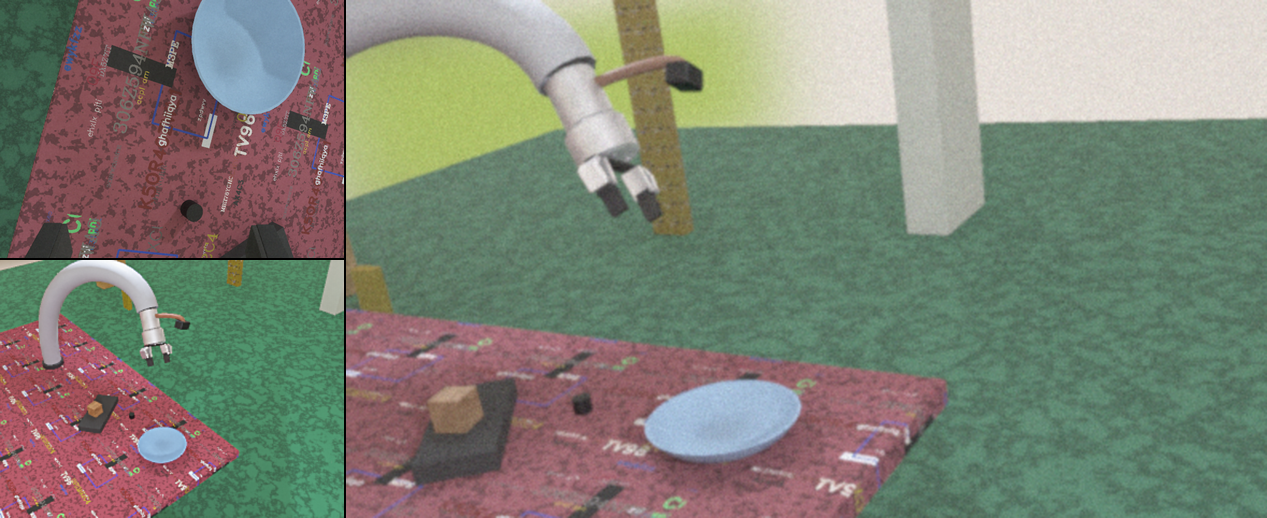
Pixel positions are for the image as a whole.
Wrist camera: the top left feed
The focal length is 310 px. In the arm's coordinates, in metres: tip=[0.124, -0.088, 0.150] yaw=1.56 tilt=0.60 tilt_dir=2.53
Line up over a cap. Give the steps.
Cap: pixel (191, 211)
Spot straight below the gripper: (95, 166)
Error right in the image ≈ 0.100 m
Error up in the image ≈ -0.051 m
Image right, in the arm's axes = (cos(yaw), sin(yaw)) = (cos(1.56), sin(1.56)) = (0.011, 1.000)
Image up, in the arm's axes = (-sin(yaw), cos(yaw)) = (-1.000, 0.011)
Move = error right × image right + error up × image up = 0.100 × (0.011, 1.000) + (-0.051) × (-1.000, 0.011) = (0.052, 0.099) m
Target = tip + move = (0.124, -0.088) + (0.052, 0.099) = (0.176, 0.011) m
Distance to move = √(0.052² + 0.099²) = 0.112 m
Lined up already (within 0.02 m)? 0.112 ≥ 0.02, so no
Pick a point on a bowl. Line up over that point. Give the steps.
Bowl: pixel (248, 52)
Spot straight below the gripper: (95, 166)
Error right in the image ≈ 0.175 m
Error up in the image ≈ 0.126 m
Image right, in the arm's axes = (cos(yaw), sin(yaw)) = (cos(1.56), sin(1.56)) = (0.011, 1.000)
Image up, in the arm's axes = (-sin(yaw), cos(yaw)) = (-1.000, 0.011)
Move = error right × image right + error up × image up = 0.175 × (0.011, 1.000) + 0.126 × (-1.000, 0.011) = (-0.124, 0.176) m
Target = tip + move = (0.124, -0.088) + (-0.124, 0.176) = (0.000, 0.088) m
Distance to move = √((-0.124)² + 0.176²) = 0.215 m
Lined up already (within 0.02 m)? 0.215 ≥ 0.02, so no
